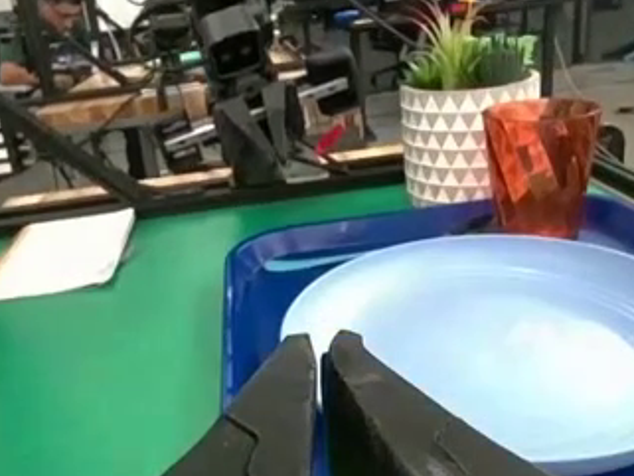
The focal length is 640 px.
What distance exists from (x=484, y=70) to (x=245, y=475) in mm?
593

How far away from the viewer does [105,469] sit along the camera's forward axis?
0.343 meters

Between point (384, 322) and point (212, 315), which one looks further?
point (212, 315)

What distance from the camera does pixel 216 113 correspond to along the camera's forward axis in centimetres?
54.2

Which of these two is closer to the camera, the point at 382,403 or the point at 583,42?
the point at 382,403

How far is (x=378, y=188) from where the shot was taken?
2.485 ft

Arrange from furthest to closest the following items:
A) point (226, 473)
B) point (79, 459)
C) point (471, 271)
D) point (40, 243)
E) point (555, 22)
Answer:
point (555, 22)
point (40, 243)
point (471, 271)
point (79, 459)
point (226, 473)

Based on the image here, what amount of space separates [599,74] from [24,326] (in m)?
5.355

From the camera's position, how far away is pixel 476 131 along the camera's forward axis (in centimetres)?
59.7

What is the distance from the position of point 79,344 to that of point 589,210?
1.463 ft

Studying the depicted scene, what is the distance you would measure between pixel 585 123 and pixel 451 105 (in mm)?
128

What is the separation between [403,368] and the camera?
0.395 metres

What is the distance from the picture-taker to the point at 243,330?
452 millimetres

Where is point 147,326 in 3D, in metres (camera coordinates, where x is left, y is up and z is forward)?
(0.134, -0.070, 0.494)

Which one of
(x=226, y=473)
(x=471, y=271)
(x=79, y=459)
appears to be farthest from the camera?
(x=471, y=271)

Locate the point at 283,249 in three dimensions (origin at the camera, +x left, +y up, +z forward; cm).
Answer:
(3.2, -1.1, 59.1)

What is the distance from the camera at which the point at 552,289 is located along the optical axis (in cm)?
45.1

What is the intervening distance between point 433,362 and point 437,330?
0.113 ft

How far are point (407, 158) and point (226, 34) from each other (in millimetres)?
234

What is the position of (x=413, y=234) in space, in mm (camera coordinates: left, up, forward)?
(-88, 3, 605)

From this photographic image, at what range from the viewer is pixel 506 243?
0.473m

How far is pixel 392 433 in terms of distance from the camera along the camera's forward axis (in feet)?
0.228

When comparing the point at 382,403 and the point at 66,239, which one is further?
the point at 66,239
